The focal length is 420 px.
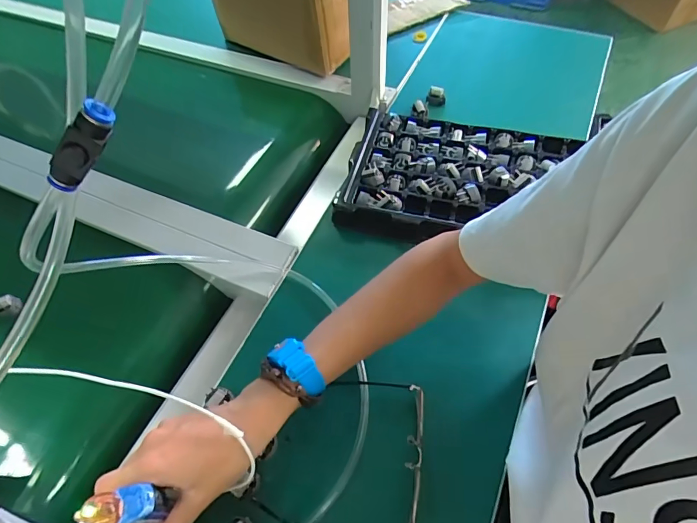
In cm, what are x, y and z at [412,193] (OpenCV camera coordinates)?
(8.3, -8.9, 55.3)

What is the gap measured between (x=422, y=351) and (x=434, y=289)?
0.295 feet

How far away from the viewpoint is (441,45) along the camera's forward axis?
2.667 ft

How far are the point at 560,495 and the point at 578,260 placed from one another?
15.6 cm

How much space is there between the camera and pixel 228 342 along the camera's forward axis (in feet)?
1.690

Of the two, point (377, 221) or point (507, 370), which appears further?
point (377, 221)

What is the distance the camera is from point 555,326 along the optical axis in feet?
1.087

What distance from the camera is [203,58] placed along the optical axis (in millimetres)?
783

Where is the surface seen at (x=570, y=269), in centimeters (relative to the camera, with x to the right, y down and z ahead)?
(15.4, 0.6, 29.7)

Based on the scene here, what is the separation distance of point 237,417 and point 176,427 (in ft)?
0.160

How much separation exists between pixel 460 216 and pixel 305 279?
207 mm

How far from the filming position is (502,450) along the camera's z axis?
415 millimetres

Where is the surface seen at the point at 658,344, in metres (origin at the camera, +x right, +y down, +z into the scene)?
(0.167, 0.045, 0.230)

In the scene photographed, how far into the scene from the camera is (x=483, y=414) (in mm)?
434

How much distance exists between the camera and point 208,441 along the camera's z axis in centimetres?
33.1

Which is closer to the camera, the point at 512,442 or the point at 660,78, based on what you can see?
the point at 512,442

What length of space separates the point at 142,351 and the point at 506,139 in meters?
0.548

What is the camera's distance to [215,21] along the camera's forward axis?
770 millimetres

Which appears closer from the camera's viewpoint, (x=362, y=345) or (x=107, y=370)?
(x=362, y=345)

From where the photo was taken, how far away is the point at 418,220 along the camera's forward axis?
0.515m

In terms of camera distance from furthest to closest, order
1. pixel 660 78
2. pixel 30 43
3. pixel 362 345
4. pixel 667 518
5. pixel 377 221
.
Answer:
1. pixel 660 78
2. pixel 30 43
3. pixel 377 221
4. pixel 362 345
5. pixel 667 518

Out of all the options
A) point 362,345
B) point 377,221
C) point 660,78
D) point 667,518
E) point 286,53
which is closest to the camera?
point 667,518

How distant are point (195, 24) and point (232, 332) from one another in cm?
62.5
